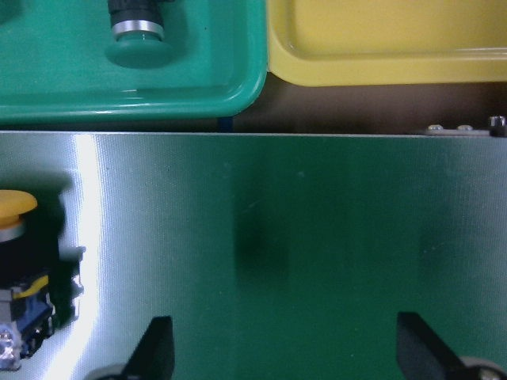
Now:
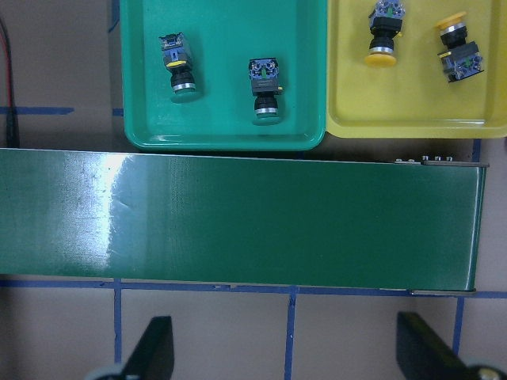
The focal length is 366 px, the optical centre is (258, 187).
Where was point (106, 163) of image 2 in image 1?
out of view
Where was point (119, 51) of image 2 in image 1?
out of view
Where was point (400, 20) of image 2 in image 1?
out of view
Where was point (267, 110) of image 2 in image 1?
[136, 25]
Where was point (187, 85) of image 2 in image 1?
out of view
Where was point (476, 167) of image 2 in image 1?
out of view
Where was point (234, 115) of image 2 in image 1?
[86, 50]
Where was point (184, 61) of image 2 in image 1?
out of view
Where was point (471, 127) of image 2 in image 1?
out of view
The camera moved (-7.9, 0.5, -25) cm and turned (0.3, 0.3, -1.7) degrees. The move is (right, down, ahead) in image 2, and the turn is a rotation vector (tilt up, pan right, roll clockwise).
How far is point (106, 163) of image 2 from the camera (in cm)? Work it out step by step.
Same point in image 1: out of view, so can't triangulate
Estimated depth ≈ 42.7 cm
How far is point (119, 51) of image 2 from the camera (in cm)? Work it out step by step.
Same point in image 1: out of view, so can't triangulate
Estimated depth ≈ 47.8 cm
